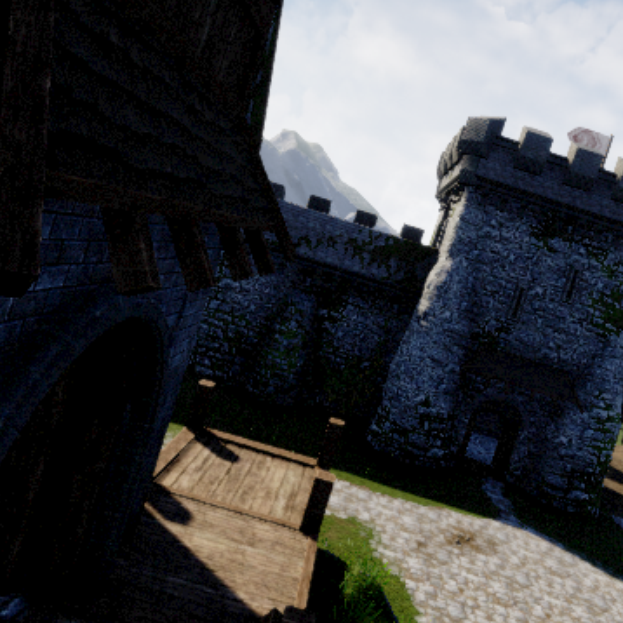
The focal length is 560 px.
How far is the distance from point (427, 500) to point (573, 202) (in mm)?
15416

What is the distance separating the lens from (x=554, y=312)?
2652cm

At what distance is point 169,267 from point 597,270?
25.2 metres

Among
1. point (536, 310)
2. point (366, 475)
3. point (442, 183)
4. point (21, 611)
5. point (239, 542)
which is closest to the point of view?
point (21, 611)

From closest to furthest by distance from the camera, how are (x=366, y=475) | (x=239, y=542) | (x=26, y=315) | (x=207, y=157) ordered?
(x=26, y=315)
(x=207, y=157)
(x=239, y=542)
(x=366, y=475)

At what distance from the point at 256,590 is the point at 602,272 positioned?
2425 cm

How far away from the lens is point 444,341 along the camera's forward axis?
26.6m

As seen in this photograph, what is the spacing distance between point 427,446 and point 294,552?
740 inches

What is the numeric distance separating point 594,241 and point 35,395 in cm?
2713

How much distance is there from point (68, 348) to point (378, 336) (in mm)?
27074

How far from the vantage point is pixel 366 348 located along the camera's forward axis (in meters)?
30.9

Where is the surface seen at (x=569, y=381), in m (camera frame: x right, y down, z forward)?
(12.86, 3.48, 26.29)

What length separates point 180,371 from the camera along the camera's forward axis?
8274 millimetres

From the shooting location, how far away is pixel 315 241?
3006 cm

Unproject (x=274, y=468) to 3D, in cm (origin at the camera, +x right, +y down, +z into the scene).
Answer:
(-68, 329, 1232)

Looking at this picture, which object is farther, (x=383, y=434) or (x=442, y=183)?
(x=442, y=183)

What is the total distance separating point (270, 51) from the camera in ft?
23.9

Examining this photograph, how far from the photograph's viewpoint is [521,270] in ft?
86.9

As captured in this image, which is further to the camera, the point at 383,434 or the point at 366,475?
the point at 383,434

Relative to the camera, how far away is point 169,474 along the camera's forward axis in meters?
11.0

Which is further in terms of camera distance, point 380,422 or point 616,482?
point 616,482

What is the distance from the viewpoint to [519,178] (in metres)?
25.5

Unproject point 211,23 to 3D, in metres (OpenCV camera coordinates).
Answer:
(-0.95, -2.83, 5.45)
